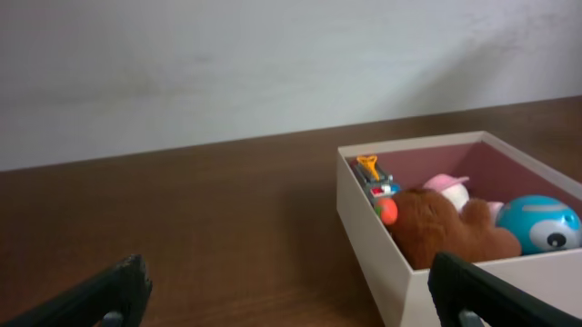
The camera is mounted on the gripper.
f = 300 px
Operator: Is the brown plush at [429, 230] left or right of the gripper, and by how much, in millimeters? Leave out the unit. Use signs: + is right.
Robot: 118
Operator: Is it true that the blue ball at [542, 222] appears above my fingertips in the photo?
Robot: yes
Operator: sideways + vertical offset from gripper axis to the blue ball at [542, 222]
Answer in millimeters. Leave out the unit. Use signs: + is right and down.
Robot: (211, 80)
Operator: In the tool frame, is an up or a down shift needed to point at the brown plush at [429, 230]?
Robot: down
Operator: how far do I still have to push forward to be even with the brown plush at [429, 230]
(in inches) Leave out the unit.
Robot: 5
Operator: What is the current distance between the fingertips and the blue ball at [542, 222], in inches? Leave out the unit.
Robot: 10
